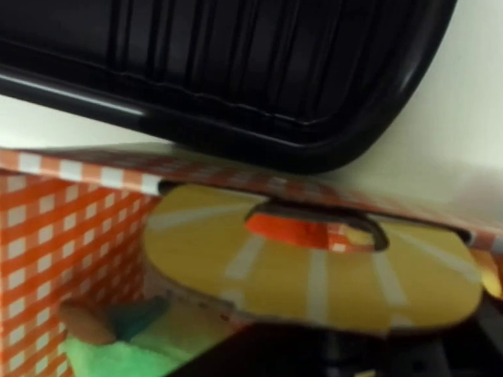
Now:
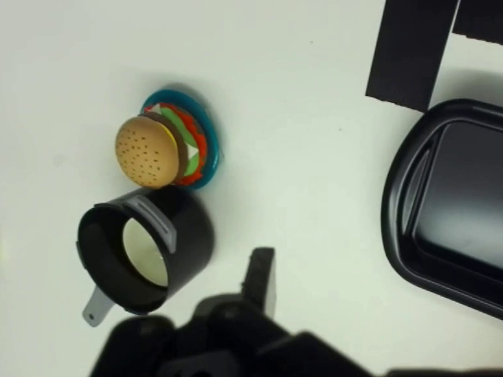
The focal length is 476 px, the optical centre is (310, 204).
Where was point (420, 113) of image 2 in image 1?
out of view
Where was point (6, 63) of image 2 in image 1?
out of view
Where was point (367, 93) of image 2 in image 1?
out of view
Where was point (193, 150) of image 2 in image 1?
out of view
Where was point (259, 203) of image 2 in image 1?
out of view
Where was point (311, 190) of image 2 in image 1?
out of view
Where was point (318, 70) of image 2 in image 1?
out of view
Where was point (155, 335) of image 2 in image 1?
on the gripper
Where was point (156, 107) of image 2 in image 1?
out of view
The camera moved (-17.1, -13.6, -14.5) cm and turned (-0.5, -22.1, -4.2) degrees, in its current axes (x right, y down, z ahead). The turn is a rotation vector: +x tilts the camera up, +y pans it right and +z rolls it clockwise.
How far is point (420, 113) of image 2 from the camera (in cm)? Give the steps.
Match in image 1: out of view, so can't triangulate
Depth by eye ≈ 36.5 cm
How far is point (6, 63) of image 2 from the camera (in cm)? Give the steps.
Match in image 1: out of view, so can't triangulate
Depth by eye ≈ 55.2 cm
